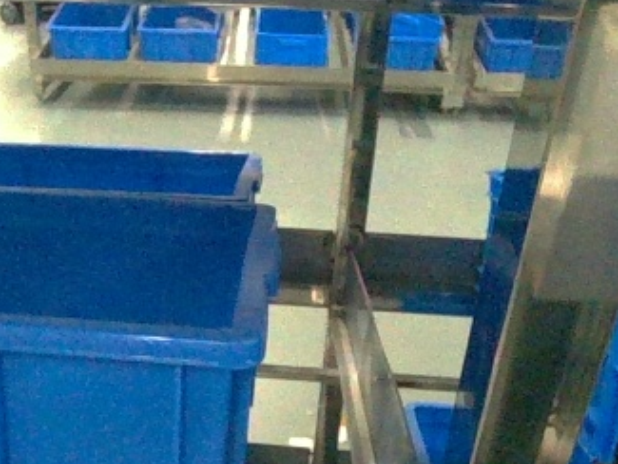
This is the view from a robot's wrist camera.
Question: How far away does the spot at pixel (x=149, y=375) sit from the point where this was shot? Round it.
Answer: 15 in

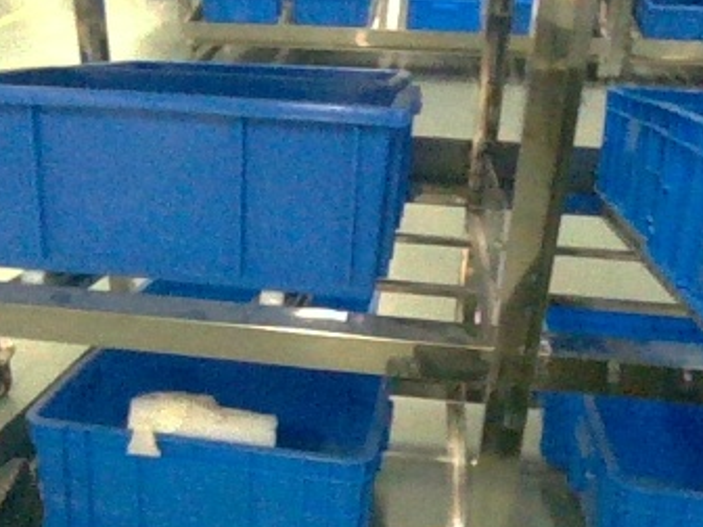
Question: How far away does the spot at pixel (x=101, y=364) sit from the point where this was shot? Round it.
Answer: 47 in

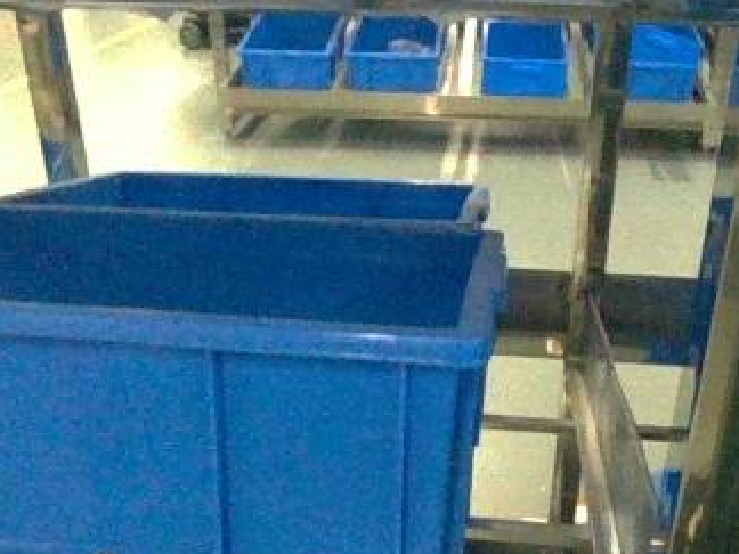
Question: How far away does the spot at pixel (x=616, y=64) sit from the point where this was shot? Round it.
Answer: 40 in

